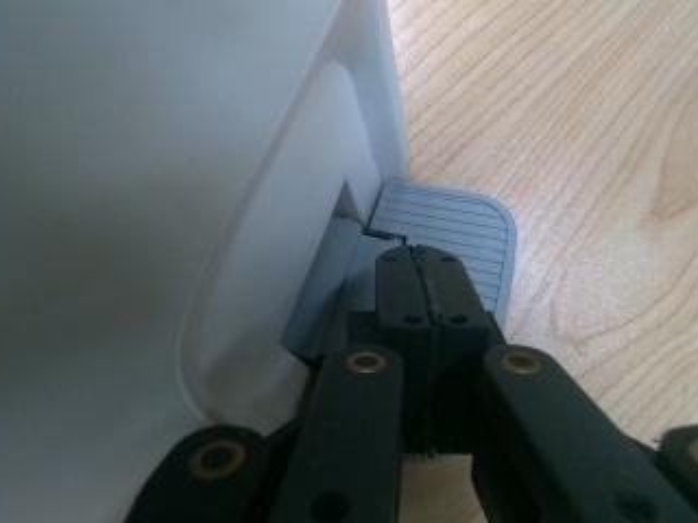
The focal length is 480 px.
depth of the bin pedal at (446, 234)
Approximately 12.4 centimetres

Can you tell how far the surface at (570, 116) is from the camera?
Approximately 13.8 centimetres

please estimate depth for the surface at (304, 199)
Approximately 9.1 centimetres

